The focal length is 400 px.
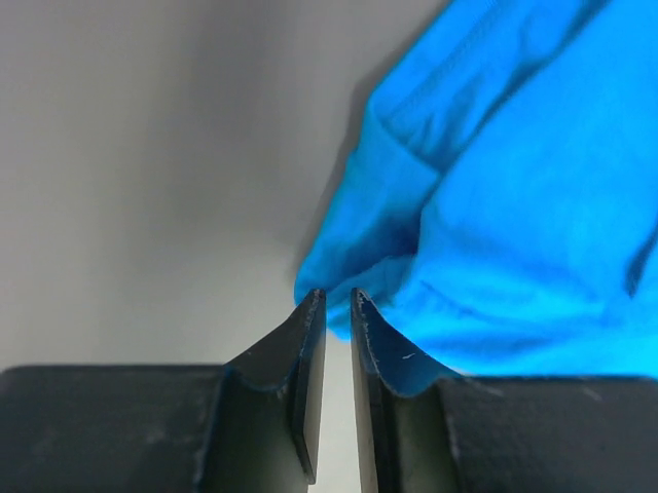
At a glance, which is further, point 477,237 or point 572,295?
point 572,295

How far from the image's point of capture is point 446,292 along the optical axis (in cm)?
16.8

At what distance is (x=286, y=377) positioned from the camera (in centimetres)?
6.9

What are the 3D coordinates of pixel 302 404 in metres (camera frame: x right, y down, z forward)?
(-0.005, 0.027, 0.070)

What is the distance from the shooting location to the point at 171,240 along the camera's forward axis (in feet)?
0.525

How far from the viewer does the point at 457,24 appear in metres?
0.133

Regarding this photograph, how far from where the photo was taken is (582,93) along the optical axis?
0.490ft

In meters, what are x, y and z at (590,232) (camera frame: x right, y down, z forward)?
(0.114, -0.007, 0.177)

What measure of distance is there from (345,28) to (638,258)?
0.560ft

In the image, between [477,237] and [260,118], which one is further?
[477,237]

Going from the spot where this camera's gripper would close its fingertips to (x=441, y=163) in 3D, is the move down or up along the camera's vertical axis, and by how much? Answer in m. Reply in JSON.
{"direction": "up", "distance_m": 0.051}

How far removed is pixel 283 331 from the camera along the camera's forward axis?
10.0 cm

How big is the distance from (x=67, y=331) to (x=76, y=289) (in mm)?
24

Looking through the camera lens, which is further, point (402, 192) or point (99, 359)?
point (99, 359)

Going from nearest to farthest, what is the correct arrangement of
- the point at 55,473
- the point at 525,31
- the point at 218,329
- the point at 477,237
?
the point at 55,473 < the point at 525,31 < the point at 477,237 < the point at 218,329

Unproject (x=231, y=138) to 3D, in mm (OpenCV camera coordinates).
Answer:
(-37, -39, 144)

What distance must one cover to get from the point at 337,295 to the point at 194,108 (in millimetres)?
88

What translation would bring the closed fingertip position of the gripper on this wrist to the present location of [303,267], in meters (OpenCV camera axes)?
(-0.014, -0.011, 0.019)

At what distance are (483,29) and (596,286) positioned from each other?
134 mm

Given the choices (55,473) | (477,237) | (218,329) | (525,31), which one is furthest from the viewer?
(218,329)

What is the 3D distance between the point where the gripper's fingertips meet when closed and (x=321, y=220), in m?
0.034

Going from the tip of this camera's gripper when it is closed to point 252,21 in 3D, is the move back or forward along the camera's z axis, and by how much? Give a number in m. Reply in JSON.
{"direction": "back", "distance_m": 0.022}

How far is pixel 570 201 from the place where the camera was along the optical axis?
0.554 feet

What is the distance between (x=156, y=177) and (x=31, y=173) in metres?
0.043

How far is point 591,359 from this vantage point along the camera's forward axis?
0.705 ft

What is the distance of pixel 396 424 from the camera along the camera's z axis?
1.90 inches

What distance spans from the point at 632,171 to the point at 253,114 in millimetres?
157
